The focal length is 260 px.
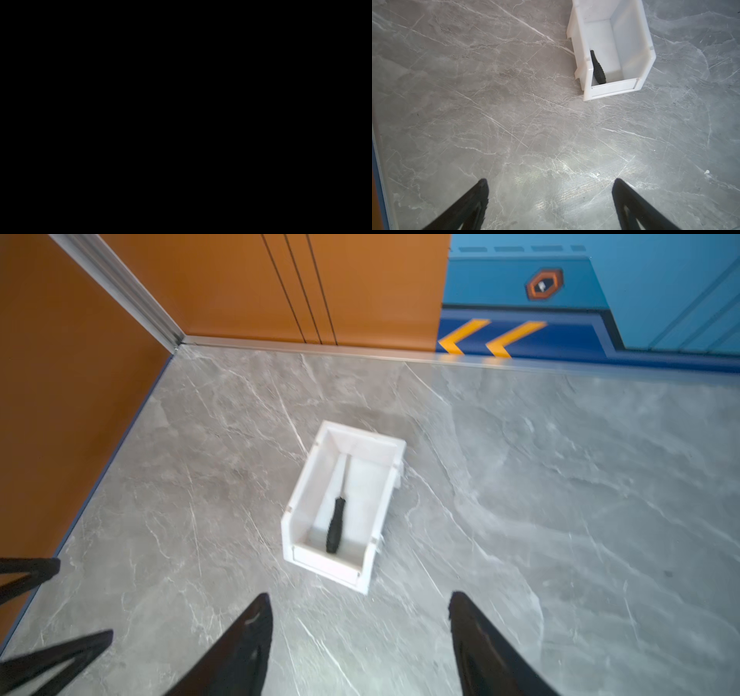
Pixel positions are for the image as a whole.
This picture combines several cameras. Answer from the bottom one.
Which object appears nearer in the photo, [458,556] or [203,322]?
[458,556]

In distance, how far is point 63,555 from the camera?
43.4cm

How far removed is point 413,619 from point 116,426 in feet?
2.196

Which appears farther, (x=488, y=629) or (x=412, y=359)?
(x=412, y=359)

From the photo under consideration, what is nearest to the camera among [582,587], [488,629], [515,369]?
[488,629]

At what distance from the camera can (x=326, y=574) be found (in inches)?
13.15

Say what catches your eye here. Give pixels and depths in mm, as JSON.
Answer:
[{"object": "screwdriver", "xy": [335, 526], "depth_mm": 369}]

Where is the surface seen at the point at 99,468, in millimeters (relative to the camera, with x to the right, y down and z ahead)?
(-527, 21, 519)

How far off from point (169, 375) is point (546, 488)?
733mm

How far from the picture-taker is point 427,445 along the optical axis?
16.30 inches

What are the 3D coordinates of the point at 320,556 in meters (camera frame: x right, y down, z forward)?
(-0.055, 0.119, 0.333)

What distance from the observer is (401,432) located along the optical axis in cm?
42.9

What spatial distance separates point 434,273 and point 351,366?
195 mm

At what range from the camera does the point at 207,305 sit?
1.762 ft

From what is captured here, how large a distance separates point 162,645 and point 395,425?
450 mm

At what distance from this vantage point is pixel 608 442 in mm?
376

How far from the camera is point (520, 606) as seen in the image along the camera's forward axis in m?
0.318

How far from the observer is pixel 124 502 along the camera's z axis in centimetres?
45.6
